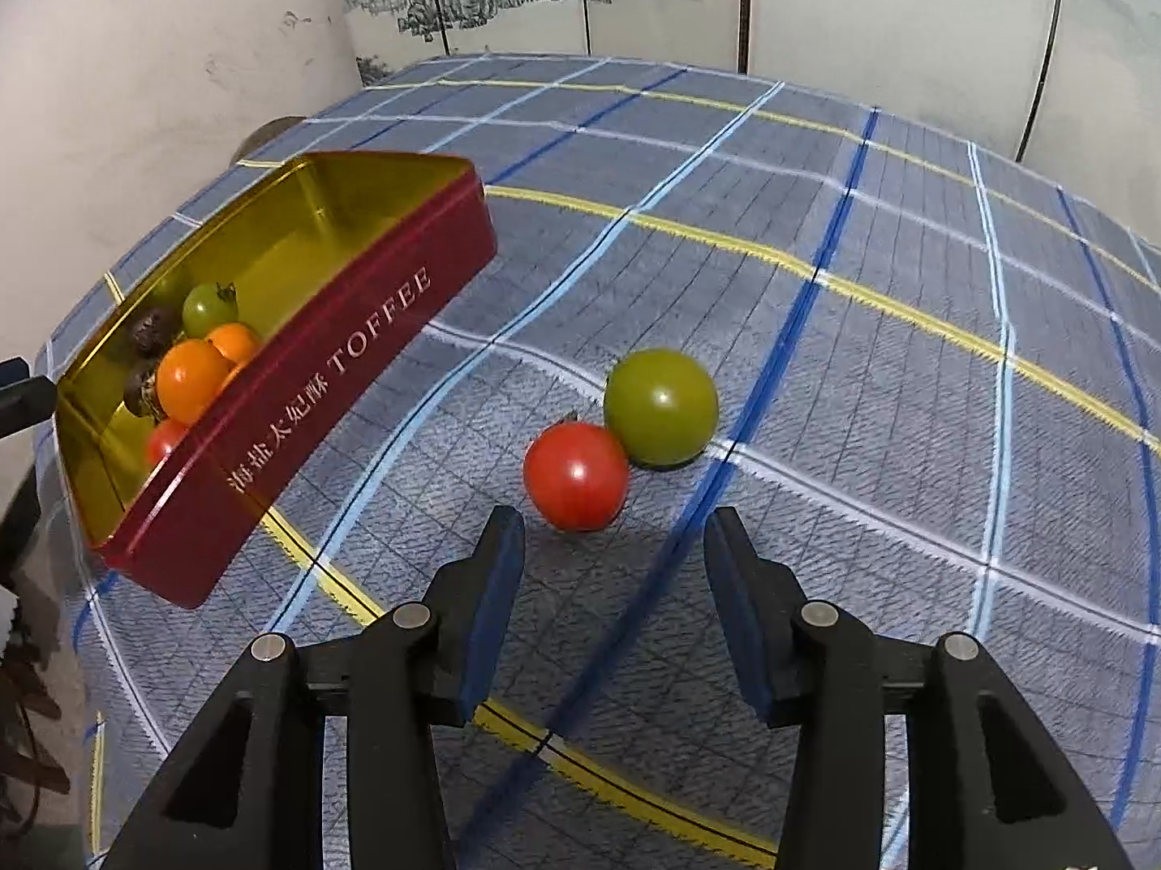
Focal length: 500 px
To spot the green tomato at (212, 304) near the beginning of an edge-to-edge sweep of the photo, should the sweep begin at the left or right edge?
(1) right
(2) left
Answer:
2
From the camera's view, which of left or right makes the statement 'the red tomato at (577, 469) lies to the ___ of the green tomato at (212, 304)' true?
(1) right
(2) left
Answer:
1
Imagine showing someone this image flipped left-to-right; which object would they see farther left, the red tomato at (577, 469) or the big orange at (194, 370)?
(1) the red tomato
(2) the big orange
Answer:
1
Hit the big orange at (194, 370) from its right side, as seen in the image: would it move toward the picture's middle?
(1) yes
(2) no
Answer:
2
